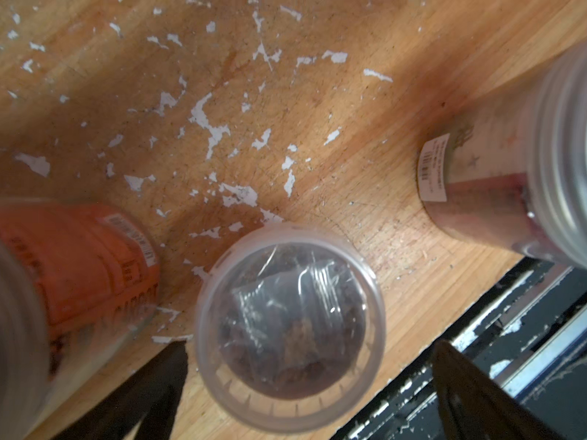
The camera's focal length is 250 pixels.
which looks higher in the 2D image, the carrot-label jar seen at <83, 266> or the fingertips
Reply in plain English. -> In the 2D image, the carrot-label jar seen at <83, 266> appears higher than the fingertips.
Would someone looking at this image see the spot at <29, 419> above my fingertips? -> No.
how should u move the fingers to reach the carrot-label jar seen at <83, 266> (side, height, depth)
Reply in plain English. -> Estimate: 7.7 centimeters left, 3.4 centimeters up and 0.6 centimeters forward.
